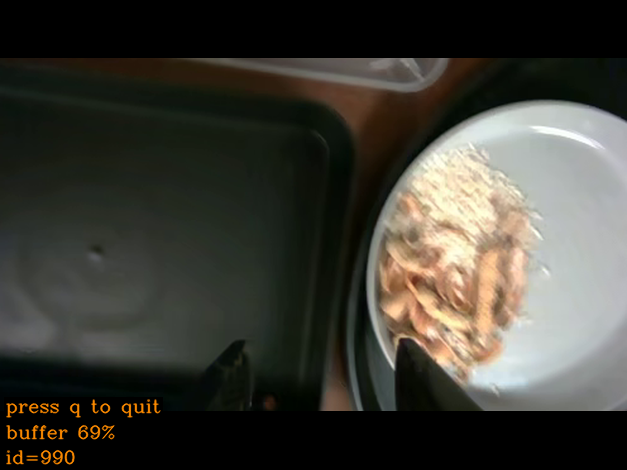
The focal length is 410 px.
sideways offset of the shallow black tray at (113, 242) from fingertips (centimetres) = left by 12
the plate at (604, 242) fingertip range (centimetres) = 22
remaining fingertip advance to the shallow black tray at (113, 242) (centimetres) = 13
